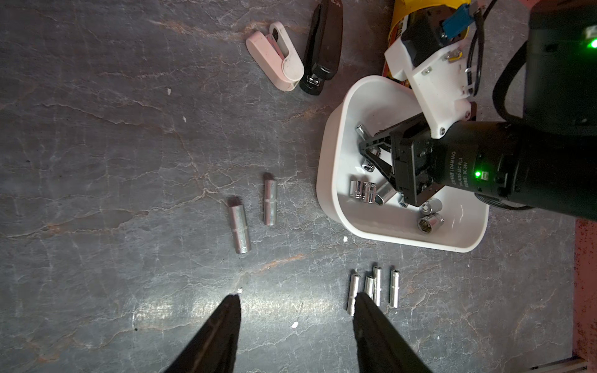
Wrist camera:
To be aimed dead at the black stapler at column 324, row 42, I should move in my camera view up.
For the TCP to aim directly at the white storage box at column 378, row 103, the required in-plane correction is 10 centimetres to the right and 6 centimetres up.
The lateral correction needed for the black stapler at column 324, row 42 is to the right.
The approach-axis offset between the TCP and the black stapler at column 324, row 42 is 21 centimetres.
